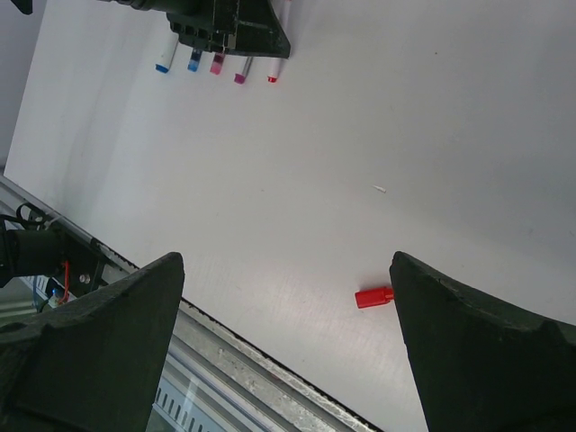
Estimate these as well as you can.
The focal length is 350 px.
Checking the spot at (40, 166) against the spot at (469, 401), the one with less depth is the spot at (469, 401).
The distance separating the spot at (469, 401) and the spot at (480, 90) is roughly 9 inches.
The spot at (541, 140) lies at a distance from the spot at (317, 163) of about 7 inches.
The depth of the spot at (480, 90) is 10 inches.
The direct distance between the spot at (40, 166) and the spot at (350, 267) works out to 21 inches.
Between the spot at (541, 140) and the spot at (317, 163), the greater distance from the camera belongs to the spot at (317, 163).
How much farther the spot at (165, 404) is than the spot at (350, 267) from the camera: 4 inches.
